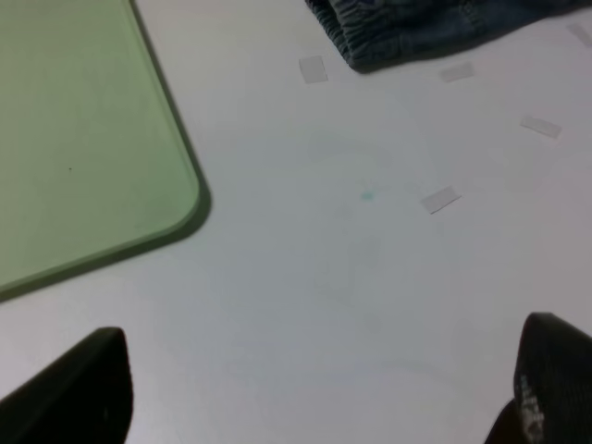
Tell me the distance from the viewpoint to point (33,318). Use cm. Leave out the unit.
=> 36.2
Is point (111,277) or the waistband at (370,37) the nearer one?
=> point (111,277)
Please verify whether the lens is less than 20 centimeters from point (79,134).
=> no
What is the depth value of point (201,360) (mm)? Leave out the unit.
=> 346
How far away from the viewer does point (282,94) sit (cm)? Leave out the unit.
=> 45.4
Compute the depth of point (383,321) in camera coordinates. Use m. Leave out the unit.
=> 0.357
